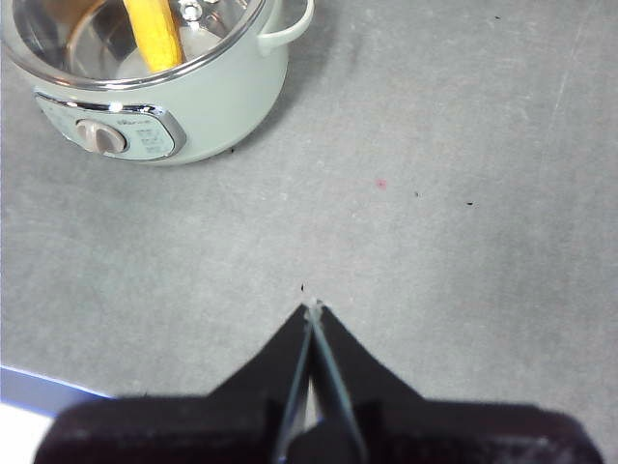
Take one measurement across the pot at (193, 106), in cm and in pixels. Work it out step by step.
True span ≈ 21.4 cm
Opposite edges: (29, 82), (283, 82)
Apparent span = 283 − 29 = 254 px
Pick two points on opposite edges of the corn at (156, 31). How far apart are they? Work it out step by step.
True span ≈ 4.1 cm
Opposite edges: (134, 38), (176, 26)
Apparent span = √((176 − 134)² + (38 − 26)²) = 44 px
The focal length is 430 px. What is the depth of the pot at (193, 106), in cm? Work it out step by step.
Distance = focal length × true span ÷ apparent span = 430 × 21.4 ÷ 254 = 36.2 cm
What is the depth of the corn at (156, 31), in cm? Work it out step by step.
Distance = focal length × true span ÷ apparent span = 430 × 4.1 ÷ 44 = 40.1 cm
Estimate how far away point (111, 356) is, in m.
0.385
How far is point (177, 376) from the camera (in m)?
0.379
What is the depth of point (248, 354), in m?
0.386
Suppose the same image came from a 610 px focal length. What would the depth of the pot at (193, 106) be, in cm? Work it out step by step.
Distance = focal length × true span ÷ apparent span = 610 × 21.4 ÷ 254 = 51.4 cm
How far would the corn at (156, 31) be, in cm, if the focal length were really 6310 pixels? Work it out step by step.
Distance = focal length × true span ÷ apparent span = 6310 × 4.1 ÷ 44 = 588.0 cm
